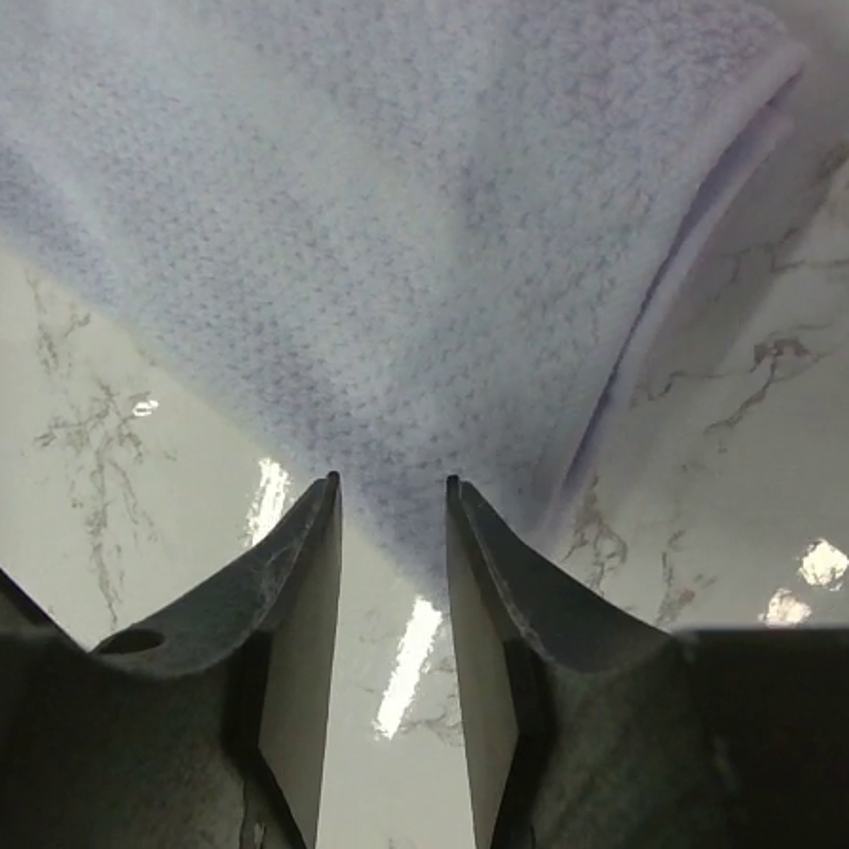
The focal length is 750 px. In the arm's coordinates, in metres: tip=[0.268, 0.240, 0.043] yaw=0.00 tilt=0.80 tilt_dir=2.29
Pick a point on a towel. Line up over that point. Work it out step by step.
Towel: at (397, 188)
Spot straight below the gripper: (446, 463)
Error right in the image ~ -0.015 m
Error up in the image ~ 0.059 m
Image right, in the arm's axes = (cos(yaw), sin(yaw)) = (cos(0.00), sin(0.00)) = (1.000, 0.000)
Image up, in the arm's axes = (-sin(yaw), cos(yaw)) = (0.000, 1.000)
Move = error right * image right + error up * image up = -0.015 * (1.000, 0.000) + 0.059 * (0.000, 1.000) = (-0.015, 0.059) m
Goal = tip + move = (0.268, 0.240) + (-0.015, 0.059) = (0.253, 0.299) m
Distance to move = sqrt((-0.015)**2 + 0.059**2) = 0.061 m
Already lined up (within 0.02 m)? 0.061 >= 0.02, so no
